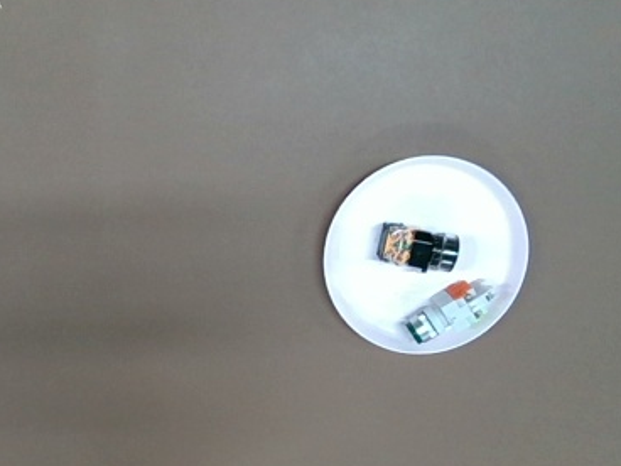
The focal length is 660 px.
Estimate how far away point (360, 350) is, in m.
0.639
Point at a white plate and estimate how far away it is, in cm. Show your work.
Location: (434, 193)
Edges: (324, 254), (527, 254)
Span in the image = 527 − 324 = 203 px
Physical span ≈ 18.4 cm
Distance = focal length × physical span ÷ span in the image = 660 × 18.4 ÷ 203 = 59.8 cm
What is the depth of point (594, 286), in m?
0.609
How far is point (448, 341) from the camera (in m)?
0.611
